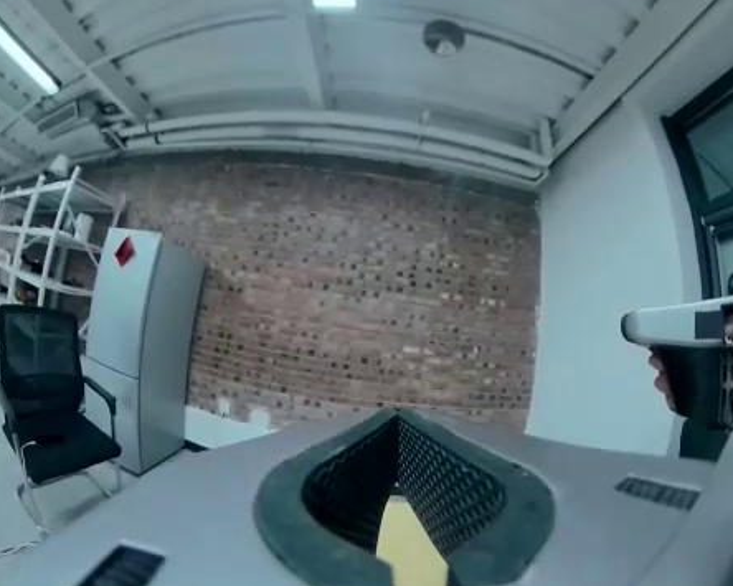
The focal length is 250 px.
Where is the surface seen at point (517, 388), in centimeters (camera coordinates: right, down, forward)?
(110.3, 72.3, 158.3)

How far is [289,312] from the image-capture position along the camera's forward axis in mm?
1675

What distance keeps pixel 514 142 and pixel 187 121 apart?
8.372 feet

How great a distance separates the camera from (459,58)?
1105mm

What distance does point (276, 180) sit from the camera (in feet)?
5.894

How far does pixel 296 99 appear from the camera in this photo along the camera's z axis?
1.654m

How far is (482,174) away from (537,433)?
2.028 meters

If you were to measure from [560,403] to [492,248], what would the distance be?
3.956 feet

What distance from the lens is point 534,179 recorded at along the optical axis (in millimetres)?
1546

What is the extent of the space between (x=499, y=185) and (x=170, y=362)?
8.977 ft

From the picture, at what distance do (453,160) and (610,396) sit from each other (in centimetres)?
182.6

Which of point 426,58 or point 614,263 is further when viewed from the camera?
point 426,58

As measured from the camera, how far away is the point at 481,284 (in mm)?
1687

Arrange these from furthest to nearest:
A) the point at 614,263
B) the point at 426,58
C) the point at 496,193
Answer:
the point at 496,193 → the point at 426,58 → the point at 614,263

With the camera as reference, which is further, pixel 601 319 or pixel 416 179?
pixel 416 179

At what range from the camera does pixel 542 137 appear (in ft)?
4.495

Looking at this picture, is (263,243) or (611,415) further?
(263,243)

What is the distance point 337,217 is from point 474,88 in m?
1.330

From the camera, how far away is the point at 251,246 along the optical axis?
1732mm

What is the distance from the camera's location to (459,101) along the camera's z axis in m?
1.436

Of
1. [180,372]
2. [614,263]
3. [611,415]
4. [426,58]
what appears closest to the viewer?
[611,415]

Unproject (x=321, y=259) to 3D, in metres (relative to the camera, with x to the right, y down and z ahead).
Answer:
(-0.317, -0.228, 1.717)

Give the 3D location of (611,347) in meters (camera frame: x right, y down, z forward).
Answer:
(1.297, 0.305, 0.955)
